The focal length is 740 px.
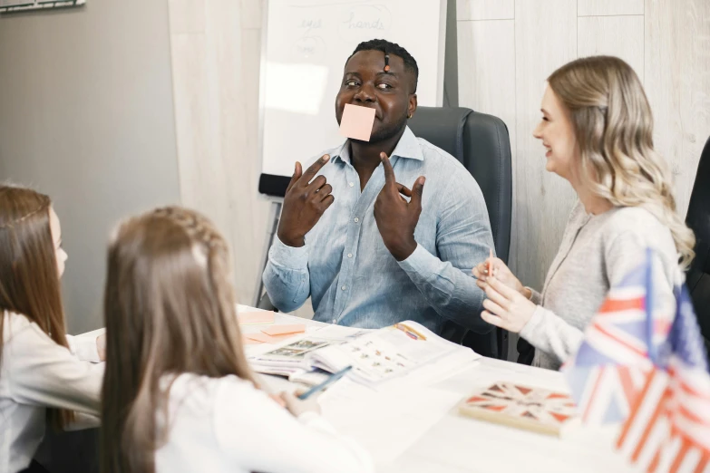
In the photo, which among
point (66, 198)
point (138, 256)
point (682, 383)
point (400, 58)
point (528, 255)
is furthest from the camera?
point (66, 198)

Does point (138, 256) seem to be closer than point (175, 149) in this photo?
Yes

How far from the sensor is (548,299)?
60.2 inches

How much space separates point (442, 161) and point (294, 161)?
37.0 inches

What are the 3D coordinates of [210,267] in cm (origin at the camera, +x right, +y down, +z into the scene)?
(-19, 4, 99)

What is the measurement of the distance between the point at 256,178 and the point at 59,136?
142 cm

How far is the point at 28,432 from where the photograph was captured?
1.34 meters

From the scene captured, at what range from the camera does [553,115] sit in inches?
58.6

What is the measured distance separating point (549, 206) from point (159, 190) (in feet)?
6.13

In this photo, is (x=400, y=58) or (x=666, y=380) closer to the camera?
(x=666, y=380)

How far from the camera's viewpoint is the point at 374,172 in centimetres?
197

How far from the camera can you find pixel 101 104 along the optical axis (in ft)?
11.9

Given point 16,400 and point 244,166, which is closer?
point 16,400

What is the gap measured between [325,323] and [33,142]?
2.91m

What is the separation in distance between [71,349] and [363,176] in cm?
86

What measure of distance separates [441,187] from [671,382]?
1100 mm

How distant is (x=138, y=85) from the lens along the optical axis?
11.2ft

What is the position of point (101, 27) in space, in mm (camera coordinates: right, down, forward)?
(-1207, -993, 3525)

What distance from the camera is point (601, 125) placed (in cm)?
140

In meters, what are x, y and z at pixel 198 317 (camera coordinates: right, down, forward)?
(-0.21, 0.11, 0.99)

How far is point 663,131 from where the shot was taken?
84.5 inches

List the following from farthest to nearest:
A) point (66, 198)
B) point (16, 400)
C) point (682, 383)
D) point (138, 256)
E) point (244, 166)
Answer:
point (66, 198) → point (244, 166) → point (16, 400) → point (138, 256) → point (682, 383)

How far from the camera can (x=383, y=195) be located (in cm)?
173
